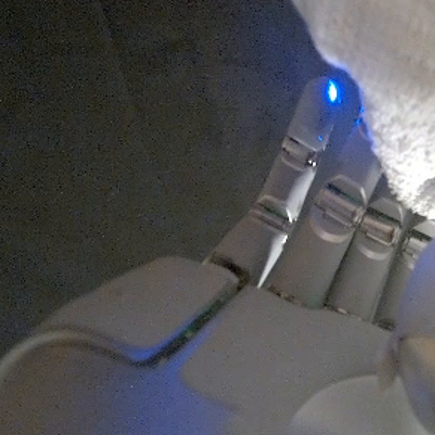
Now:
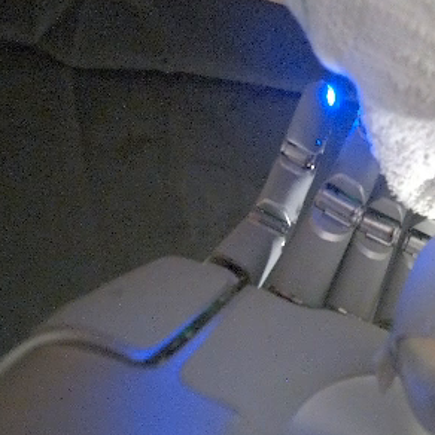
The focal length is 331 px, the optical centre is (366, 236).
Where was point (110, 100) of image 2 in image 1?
[135, 4]
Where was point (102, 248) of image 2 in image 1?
[154, 159]
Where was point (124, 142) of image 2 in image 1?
[155, 48]
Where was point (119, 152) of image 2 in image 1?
[153, 60]
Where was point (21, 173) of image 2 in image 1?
[72, 92]
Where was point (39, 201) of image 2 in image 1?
[93, 119]
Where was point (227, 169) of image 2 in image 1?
[253, 65]
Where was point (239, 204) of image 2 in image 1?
[270, 105]
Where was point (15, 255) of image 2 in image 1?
[84, 173]
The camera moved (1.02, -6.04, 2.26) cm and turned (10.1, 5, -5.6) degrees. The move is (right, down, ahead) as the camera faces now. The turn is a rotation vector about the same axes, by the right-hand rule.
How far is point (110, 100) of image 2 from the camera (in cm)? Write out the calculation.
In image 1: (135, 4)
Lens distortion: small, but non-square pixels can throw off triangulation
Depth ≈ 35.6 cm
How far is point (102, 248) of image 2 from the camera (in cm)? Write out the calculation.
In image 1: (154, 159)
Lens distortion: small, but non-square pixels can throw off triangulation
Depth ≈ 40.5 cm
